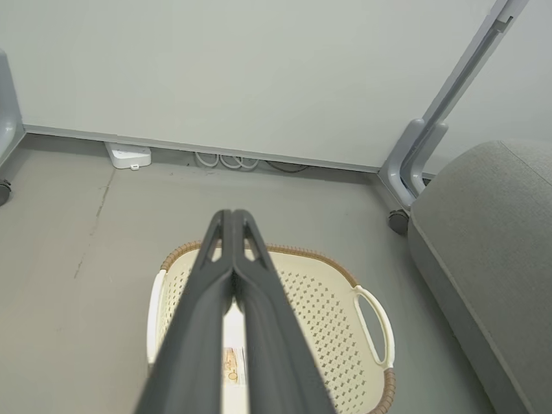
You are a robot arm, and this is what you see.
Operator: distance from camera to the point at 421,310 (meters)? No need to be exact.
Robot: 0.70
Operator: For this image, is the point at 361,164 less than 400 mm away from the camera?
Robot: No.
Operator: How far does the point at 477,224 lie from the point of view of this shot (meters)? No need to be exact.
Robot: 0.57
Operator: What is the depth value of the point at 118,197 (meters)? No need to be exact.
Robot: 0.67
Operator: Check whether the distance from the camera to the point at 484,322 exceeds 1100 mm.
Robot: No.
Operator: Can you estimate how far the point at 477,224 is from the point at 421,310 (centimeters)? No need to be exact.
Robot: 23
